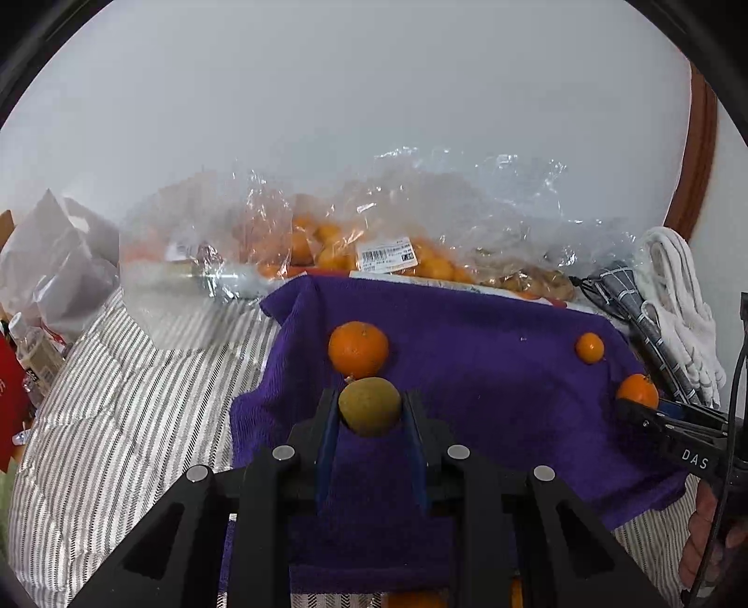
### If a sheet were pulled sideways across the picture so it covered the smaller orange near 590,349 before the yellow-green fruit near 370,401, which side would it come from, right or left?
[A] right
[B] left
[A] right

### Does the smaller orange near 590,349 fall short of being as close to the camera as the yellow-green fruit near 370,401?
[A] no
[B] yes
[B] yes

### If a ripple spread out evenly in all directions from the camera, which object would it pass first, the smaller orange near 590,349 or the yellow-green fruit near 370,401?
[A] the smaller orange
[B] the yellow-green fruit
[B] the yellow-green fruit

